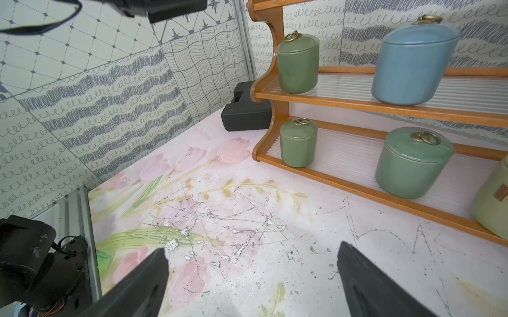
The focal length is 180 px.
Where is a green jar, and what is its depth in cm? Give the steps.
Pixel: (417, 152)
Endpoints: (402, 197), (424, 130)
Size in pixels = sqrt((424 - 402)^2 + (197 - 130)^2) = 71 px
Physical size ≈ 10.6 cm
Depth = focal length * physical size / size in pixels = 180 * 10.6 / 71 = 26.9 cm
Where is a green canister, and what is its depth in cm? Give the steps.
Pixel: (299, 130)
Endpoints: (280, 142), (316, 142)
Size in pixels = 316 - 280 = 36 px
Physical size ≈ 7.0 cm
Depth = focal length * physical size / size in pixels = 180 * 7.0 / 36 = 35.0 cm
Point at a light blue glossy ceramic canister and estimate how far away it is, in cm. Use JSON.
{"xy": [417, 50], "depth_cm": 20.7}
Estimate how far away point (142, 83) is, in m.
0.553
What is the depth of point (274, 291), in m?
0.262
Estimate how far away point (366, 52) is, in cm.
46.5
